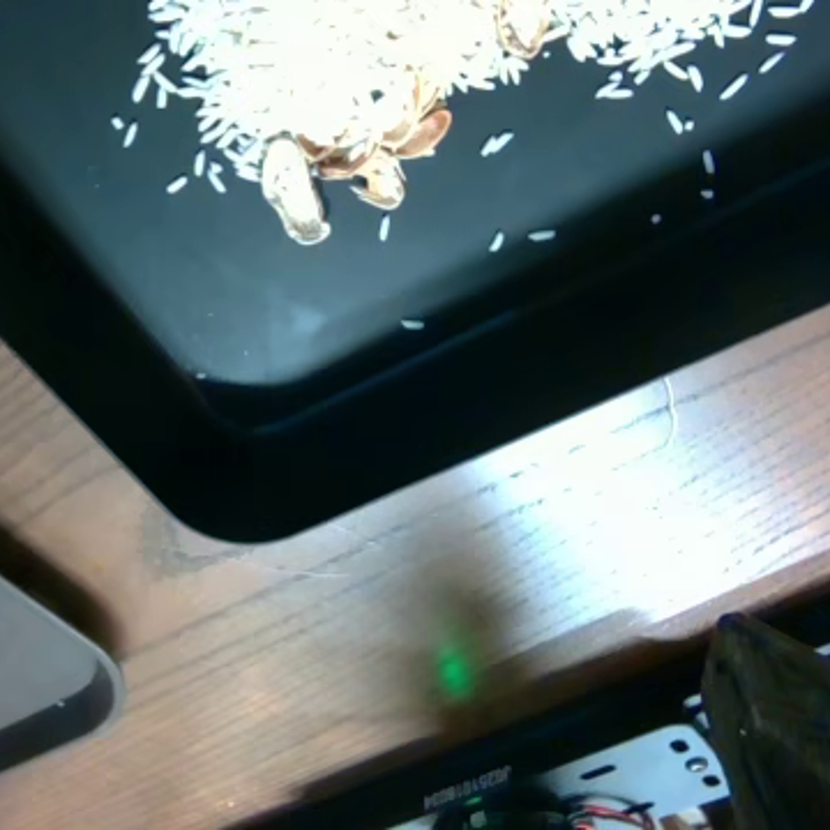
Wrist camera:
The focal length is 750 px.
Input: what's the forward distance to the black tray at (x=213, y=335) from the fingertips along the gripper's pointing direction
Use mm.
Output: 136 mm.
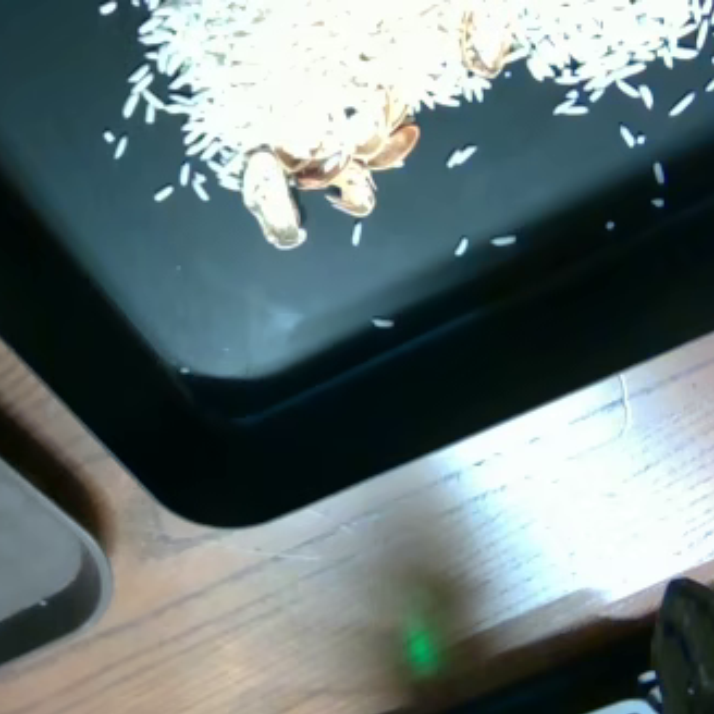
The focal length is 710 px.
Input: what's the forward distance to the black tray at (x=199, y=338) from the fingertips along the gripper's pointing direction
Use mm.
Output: 136 mm.
